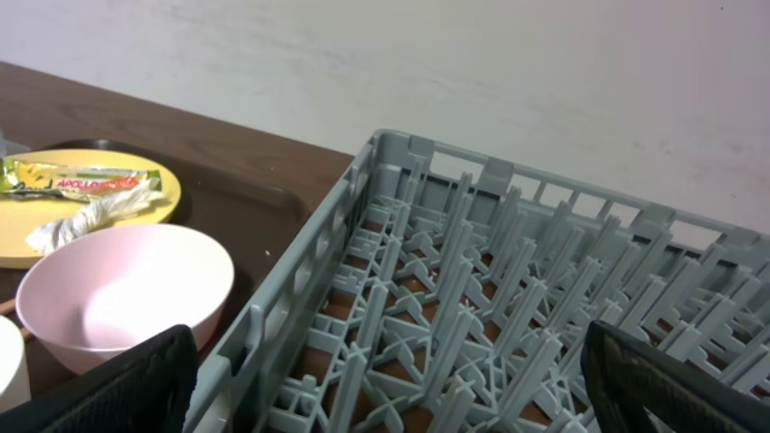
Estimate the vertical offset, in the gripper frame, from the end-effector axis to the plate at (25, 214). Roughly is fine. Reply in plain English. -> The up/down offset of the plate at (25, 214) from the tool axis, in the gripper frame, is 7 cm down.
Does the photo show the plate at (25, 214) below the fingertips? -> No.
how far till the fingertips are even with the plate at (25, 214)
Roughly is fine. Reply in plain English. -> The remaining forward travel before the fingers are even with the plate at (25, 214) is 24 cm.
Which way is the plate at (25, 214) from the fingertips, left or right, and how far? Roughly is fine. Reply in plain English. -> Centering the tool tip on the plate at (25, 214) calls for a sideways translation of 32 cm left.
